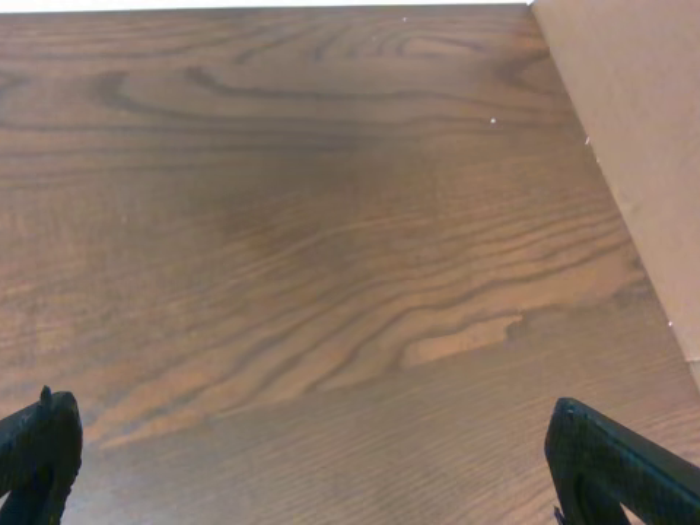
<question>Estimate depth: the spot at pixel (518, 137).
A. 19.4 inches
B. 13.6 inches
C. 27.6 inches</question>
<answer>A</answer>
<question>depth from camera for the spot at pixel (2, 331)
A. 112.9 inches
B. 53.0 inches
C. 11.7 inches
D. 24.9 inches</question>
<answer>C</answer>
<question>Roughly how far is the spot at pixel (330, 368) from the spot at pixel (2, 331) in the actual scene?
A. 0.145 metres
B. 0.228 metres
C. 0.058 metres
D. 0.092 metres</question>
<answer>B</answer>
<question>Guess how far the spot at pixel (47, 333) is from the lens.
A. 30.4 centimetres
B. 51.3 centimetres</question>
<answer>A</answer>
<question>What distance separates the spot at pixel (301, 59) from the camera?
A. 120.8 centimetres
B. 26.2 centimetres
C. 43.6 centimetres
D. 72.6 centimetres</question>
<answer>C</answer>
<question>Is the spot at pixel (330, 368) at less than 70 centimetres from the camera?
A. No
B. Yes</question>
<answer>B</answer>
